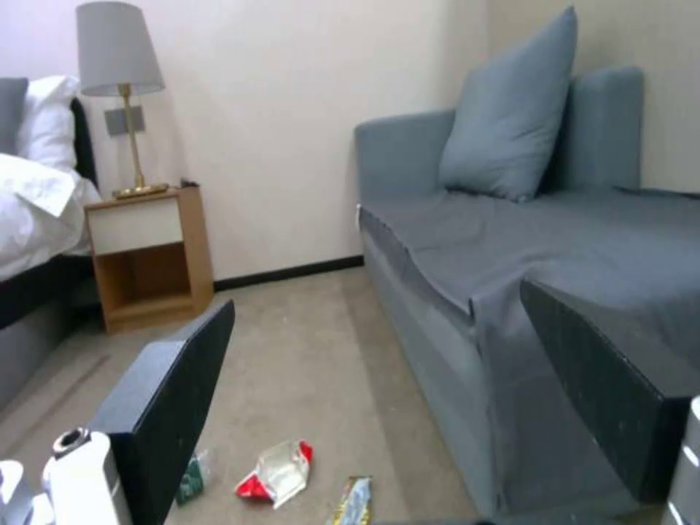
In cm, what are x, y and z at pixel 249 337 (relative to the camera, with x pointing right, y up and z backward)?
(-38.5, -22.4, -137.7)

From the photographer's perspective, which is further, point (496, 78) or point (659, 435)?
point (496, 78)

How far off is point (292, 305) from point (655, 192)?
1295 millimetres

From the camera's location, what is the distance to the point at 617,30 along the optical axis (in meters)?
1.14

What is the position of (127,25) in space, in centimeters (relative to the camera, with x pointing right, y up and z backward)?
(-90.7, 71.6, -145.1)

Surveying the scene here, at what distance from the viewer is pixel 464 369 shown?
55.5 centimetres

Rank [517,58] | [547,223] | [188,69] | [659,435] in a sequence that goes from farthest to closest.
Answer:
1. [188,69]
2. [517,58]
3. [547,223]
4. [659,435]

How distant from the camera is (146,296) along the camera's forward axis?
1.75 meters

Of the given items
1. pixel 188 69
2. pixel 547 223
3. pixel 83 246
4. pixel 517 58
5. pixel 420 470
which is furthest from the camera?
pixel 188 69

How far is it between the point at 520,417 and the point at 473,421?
113mm

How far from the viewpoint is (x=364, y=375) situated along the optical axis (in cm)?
104.1

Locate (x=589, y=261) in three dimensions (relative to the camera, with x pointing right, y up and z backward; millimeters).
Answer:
(389, -2, -579)

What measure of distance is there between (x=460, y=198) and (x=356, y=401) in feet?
2.35

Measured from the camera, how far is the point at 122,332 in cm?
156.2

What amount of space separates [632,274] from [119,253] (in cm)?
190.4

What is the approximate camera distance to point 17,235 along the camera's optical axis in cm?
114.9

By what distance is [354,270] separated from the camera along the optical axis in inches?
77.09

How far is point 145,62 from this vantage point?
1.50 metres

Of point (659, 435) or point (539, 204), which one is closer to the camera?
point (659, 435)

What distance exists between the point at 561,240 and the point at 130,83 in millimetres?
1583

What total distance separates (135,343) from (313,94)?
3.925 feet

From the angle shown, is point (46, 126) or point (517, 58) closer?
point (517, 58)

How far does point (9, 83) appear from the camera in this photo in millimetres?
1442
